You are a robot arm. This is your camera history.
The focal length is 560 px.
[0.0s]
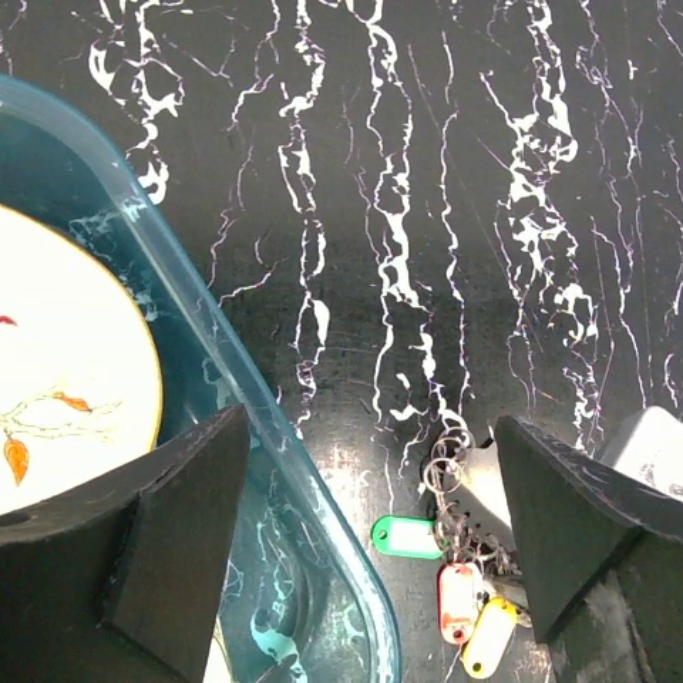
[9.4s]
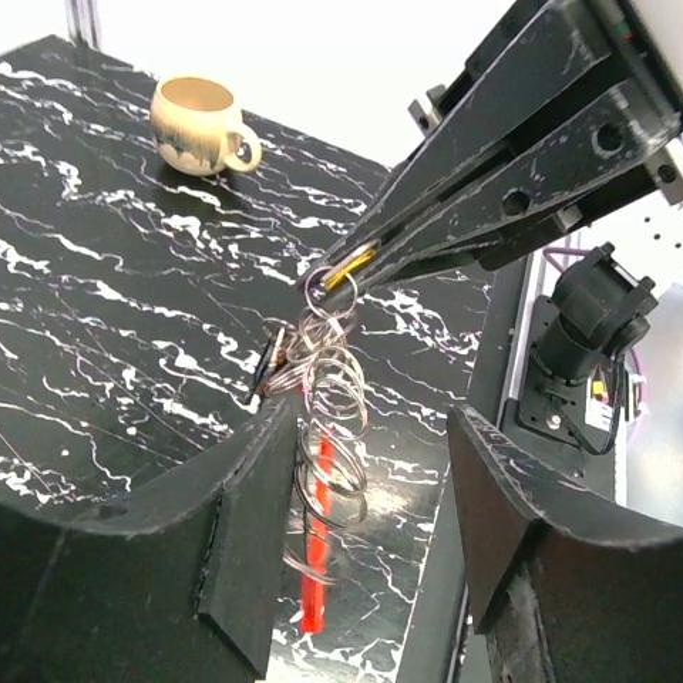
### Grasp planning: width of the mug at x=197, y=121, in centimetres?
9.7

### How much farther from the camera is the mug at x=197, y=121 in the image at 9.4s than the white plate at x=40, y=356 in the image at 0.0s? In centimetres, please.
32.8

